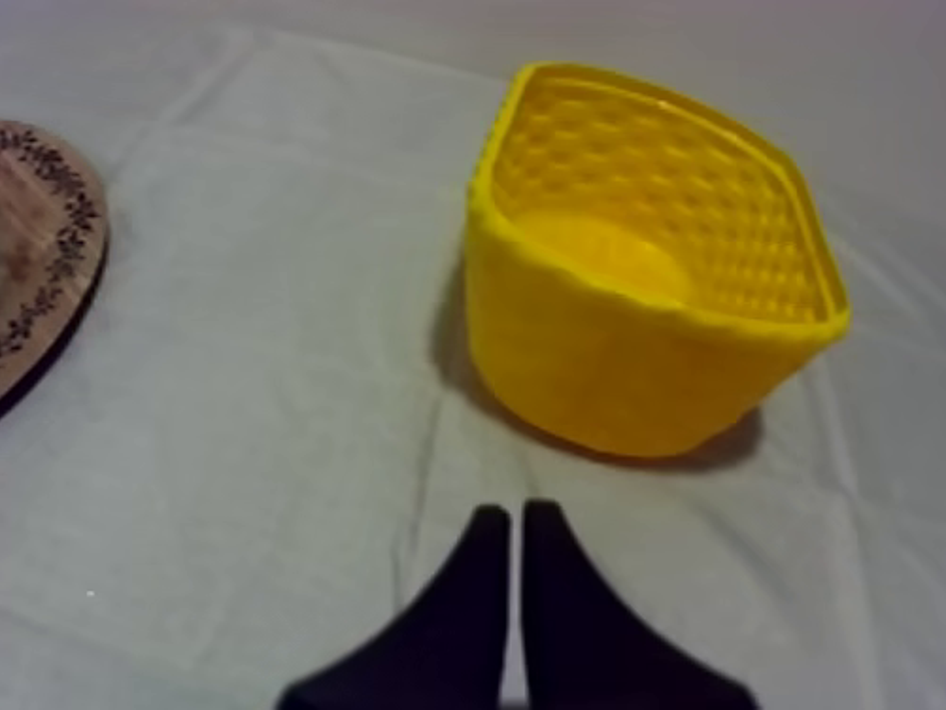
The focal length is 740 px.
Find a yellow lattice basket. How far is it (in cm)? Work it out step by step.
Location: (693, 337)
Endpoints: (468, 206), (823, 345)
Apparent span = √((823 - 468)² + (345 - 206)²) = 381 px
Real span ≈ 15.9 cm
Depth = focal length · real span / apparent span = 740 · 15.9 / 381 = 30.9 cm
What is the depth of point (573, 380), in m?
0.32
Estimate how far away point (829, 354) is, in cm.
47.6
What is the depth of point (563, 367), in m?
0.31
